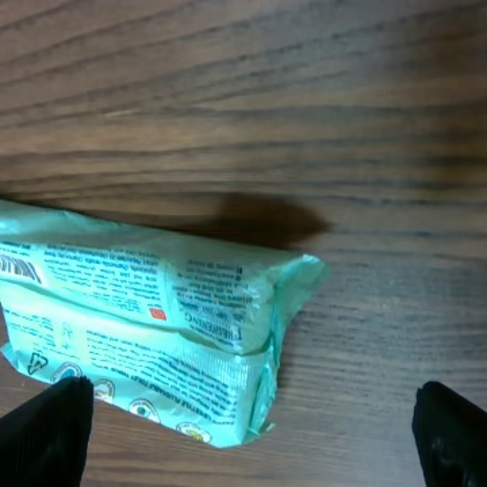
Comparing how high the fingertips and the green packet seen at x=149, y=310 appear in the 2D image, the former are lower.
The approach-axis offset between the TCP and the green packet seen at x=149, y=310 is 0.047 m.
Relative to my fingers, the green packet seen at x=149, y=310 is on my left.
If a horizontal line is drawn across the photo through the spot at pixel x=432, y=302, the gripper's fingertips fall below it.
